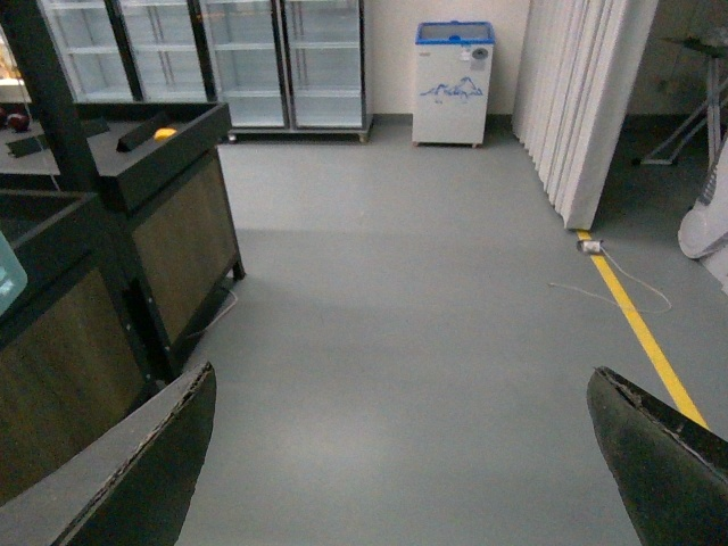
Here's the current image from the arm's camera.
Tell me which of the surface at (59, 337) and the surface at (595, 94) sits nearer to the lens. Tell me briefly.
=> The surface at (59, 337).
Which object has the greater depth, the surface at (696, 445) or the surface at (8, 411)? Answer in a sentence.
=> The surface at (8, 411), it's more distant.
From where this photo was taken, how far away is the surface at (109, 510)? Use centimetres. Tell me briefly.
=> Maybe 6.5 cm.
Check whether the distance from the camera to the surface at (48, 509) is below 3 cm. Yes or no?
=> no
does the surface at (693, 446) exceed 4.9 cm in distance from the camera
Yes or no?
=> yes
